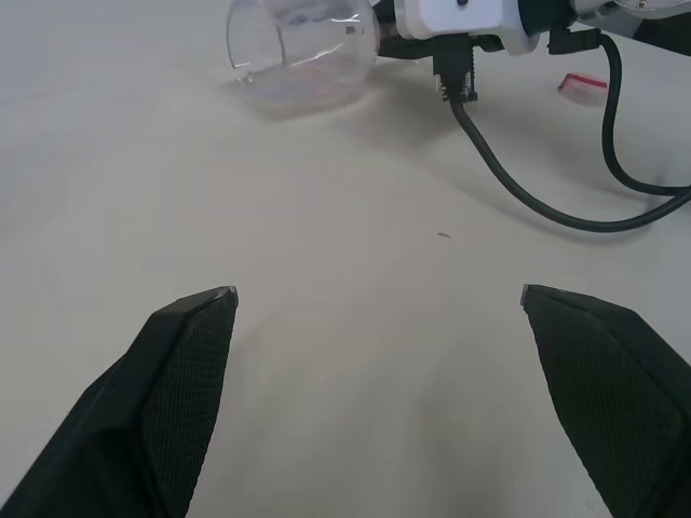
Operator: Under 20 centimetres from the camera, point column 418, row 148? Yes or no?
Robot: No
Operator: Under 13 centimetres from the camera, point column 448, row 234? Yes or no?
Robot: No
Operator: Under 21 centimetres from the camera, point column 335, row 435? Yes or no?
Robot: Yes
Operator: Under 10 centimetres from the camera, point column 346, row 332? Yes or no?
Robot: No
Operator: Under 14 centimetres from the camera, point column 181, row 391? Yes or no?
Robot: Yes
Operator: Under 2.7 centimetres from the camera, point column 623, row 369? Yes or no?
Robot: No
